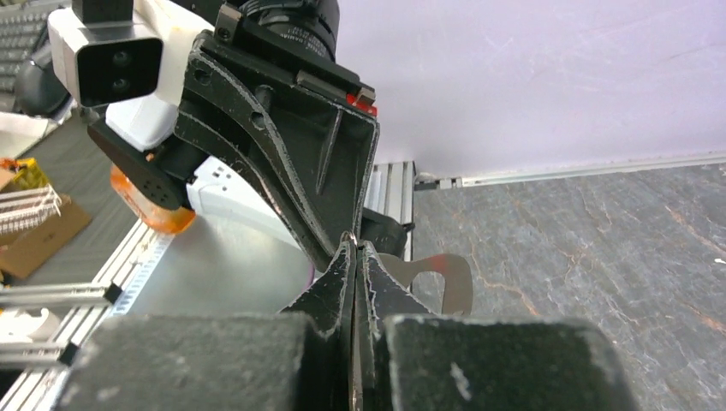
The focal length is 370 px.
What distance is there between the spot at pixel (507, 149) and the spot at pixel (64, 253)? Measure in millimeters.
Roughly 2429 millimeters.
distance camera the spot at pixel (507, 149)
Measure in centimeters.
Roughly 68.4 centimeters.
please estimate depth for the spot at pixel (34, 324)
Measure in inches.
Roughly 24.0 inches.
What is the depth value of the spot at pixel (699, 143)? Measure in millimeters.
Roughly 627 millimeters.
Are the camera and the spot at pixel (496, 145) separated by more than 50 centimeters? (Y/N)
Y.
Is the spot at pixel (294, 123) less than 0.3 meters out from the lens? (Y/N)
Y.
